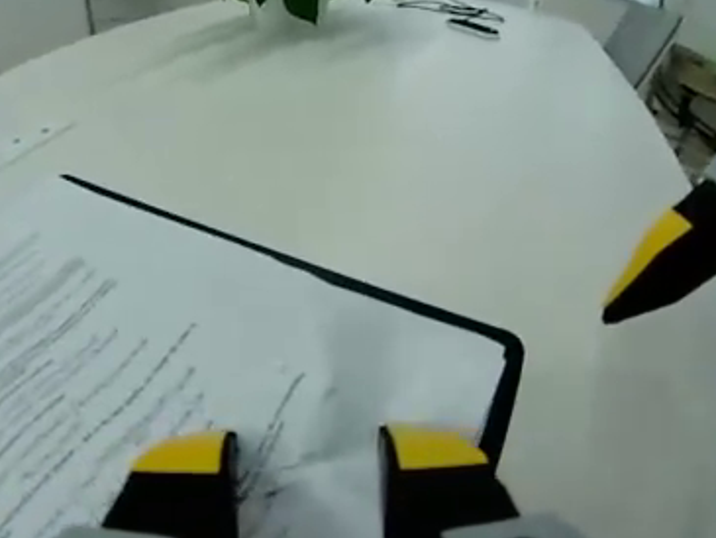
A string stretched from the point at x=458, y=2 to the point at x=83, y=275 would measure 1309 mm.
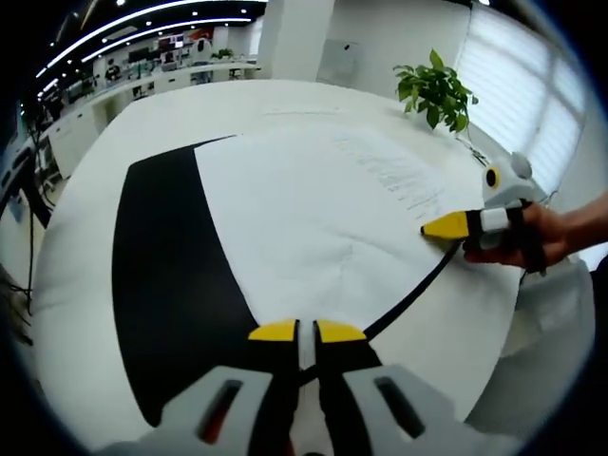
A string stretched from the point at x=271, y=157 to the point at x=328, y=258 would measure 159 mm.
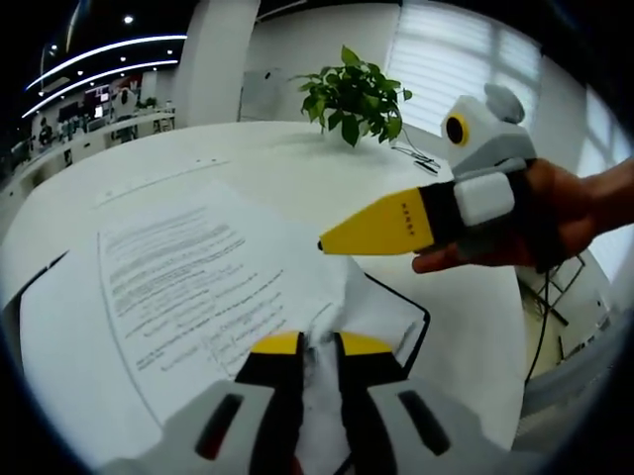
A string stretched from the point at x=320, y=137 to the point at x=476, y=154 would measure 762 mm.
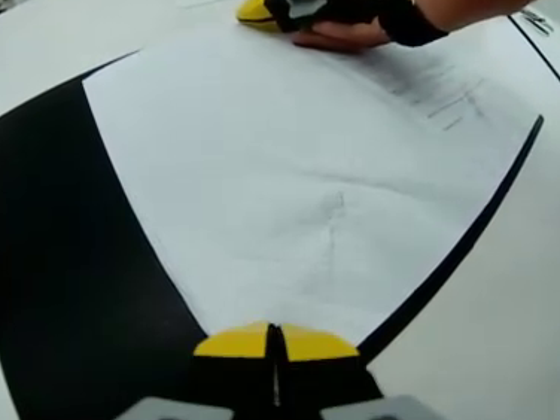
A string stretched from the point at x=483, y=243 to the point at x=292, y=76 would measure 184 mm.
